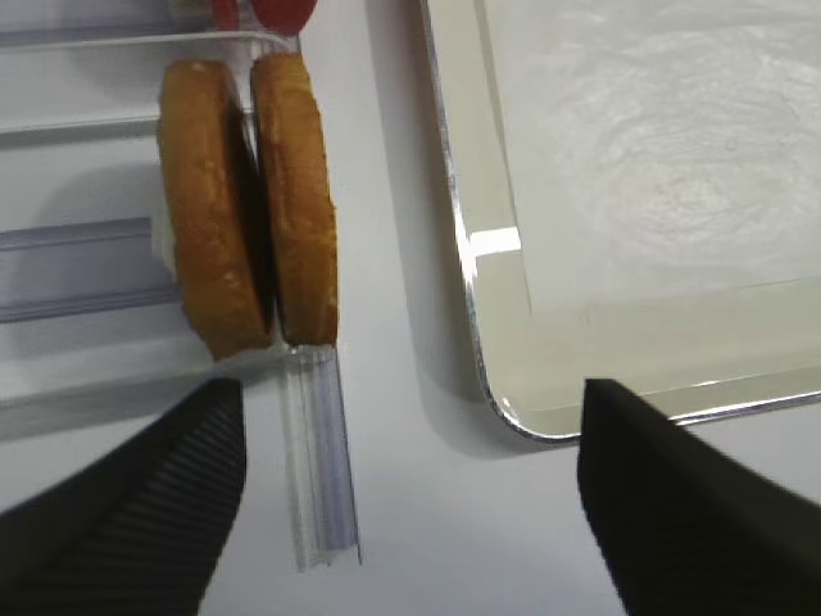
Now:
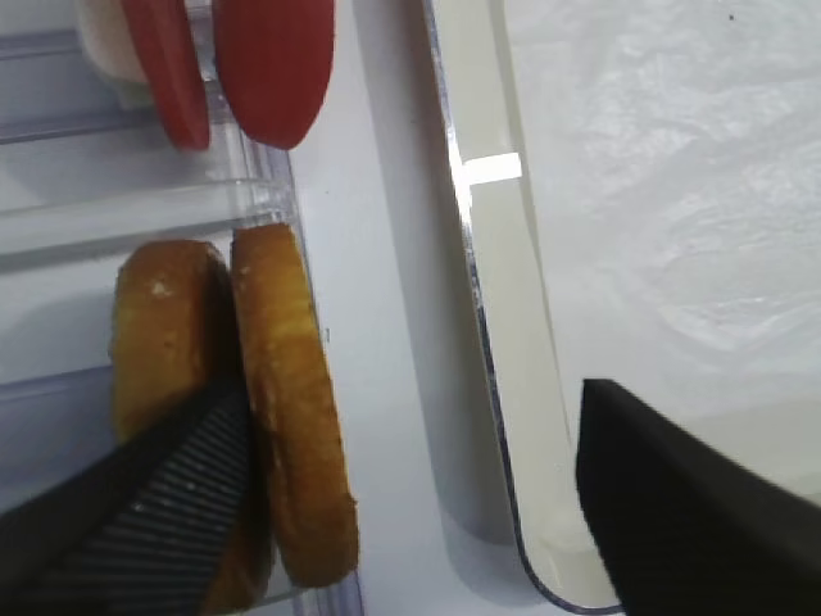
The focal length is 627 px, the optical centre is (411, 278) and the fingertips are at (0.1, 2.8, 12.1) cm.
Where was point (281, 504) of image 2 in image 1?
[279, 202]
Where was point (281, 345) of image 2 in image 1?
[285, 91]
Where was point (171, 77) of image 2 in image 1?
out of view
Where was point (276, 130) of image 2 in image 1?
[286, 16]
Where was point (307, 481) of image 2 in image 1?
[299, 181]
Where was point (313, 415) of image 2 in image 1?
[305, 132]
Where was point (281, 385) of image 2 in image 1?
[284, 113]
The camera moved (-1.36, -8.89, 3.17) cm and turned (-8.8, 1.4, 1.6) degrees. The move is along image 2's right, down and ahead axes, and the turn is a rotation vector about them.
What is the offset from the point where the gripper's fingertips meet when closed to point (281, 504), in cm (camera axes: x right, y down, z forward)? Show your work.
Match in image 1: (279, 202)
Lens distortion: small
With the camera's turn undone = (279, 202) rotated by (8.8, -1.4, -1.6) degrees = (255, 105)
Parallax in y = 105 - 504 = -399 px
Pixels from centre = 105 - 278 = -173 px
Depth = (focal length * move down - pixels from centre * move ahead) / parallax = (627 * (-8.89) - (-173) * 3.17) / (-399) = (-5574.03 - (-548.41)) / (-399) = -5025.62 / (-399) = 12.6 cm
Right of the camera = (x - centre x) * depth / focal length = (281 - 411) * 12.6 / 627 = -2.6 cm
Down from the camera = (y - centre y) * depth / focal length = (504 - 278) * 12.6 / 627 = 4.5 cm
From the fingertips = (right, down, depth) - fingertips = (-2.6, 4.5, 12.6) - (0.1, 2.8, 12.1) = (-2.7, 1.7, 0.5) cm
Between the fingers? maybe
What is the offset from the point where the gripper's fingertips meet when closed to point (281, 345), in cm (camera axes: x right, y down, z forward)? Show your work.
Match in image 1: (285, 91)
Lens distortion: small
With the camera's turn undone = (285, 91) rotated by (8.8, -1.4, -1.6) degrees = (254, -17)
Parallax in y = -17 - 345 = -362 px
Pixels from centre = -17 - 278 = -295 px
Depth = (focal length * move down - pixels from centre * move ahead) / parallax = (627 * (-8.89) - (-295) * 3.17) / (-362) = (-5574.03 - (-935.15)) / (-362) = -4638.88 / (-362) = 12.8 cm
Right of the camera = (x - centre x) * depth / focal length = (281 - 411) * 12.8 / 627 = -2.7 cm
Down from the camera = (y - centre y) * depth / focal length = (345 - 278) * 12.8 / 627 = 1.4 cm
From the fingertips = (right, down, depth) - fingertips = (-2.7, 1.4, 12.8) - (0.1, 2.8, 12.1) = (-2.8, -1.4, 0.7) cm
Between the fingers? maybe
